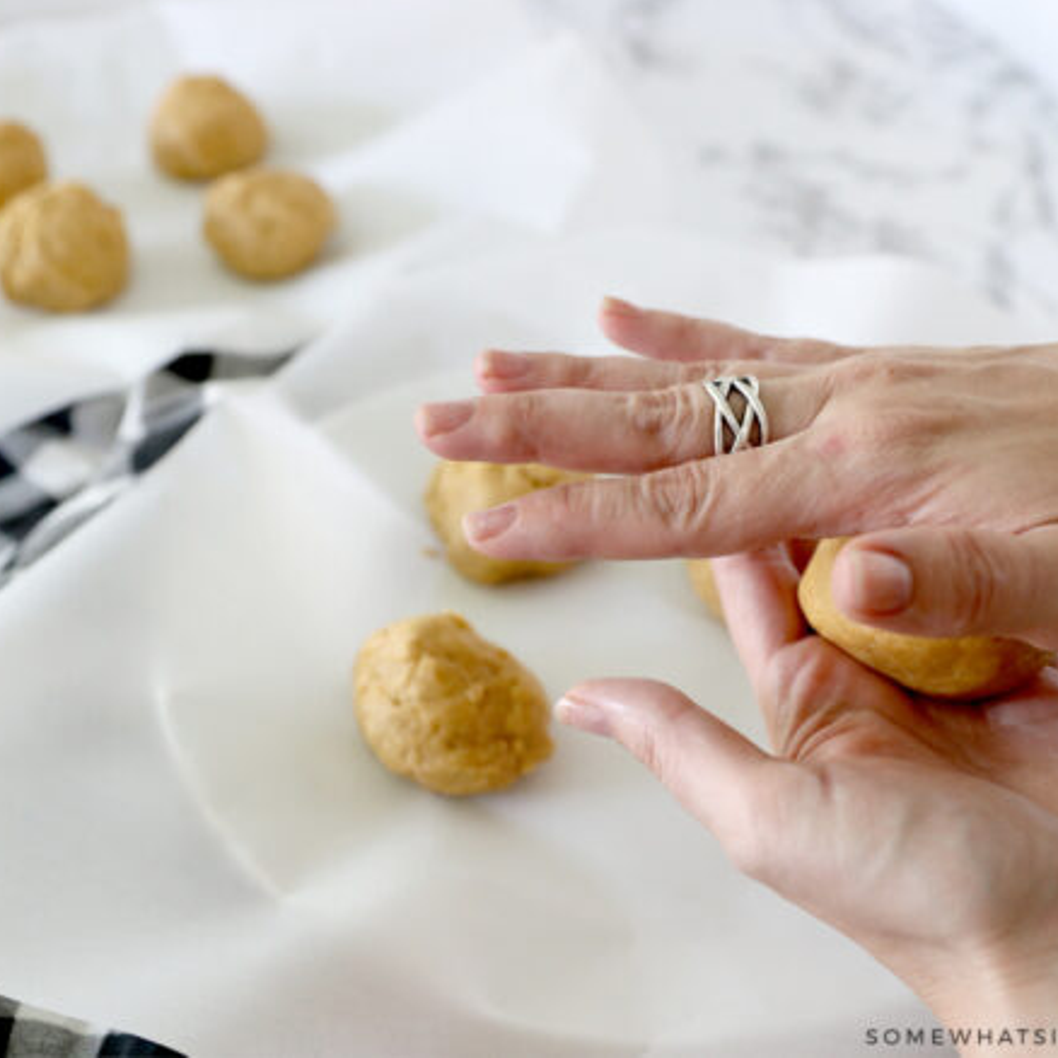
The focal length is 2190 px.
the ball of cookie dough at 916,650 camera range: 40.0 cm
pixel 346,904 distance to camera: 42.0 cm
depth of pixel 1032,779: 38.6 cm
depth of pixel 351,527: 50.3 cm
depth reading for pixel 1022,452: 37.7 cm
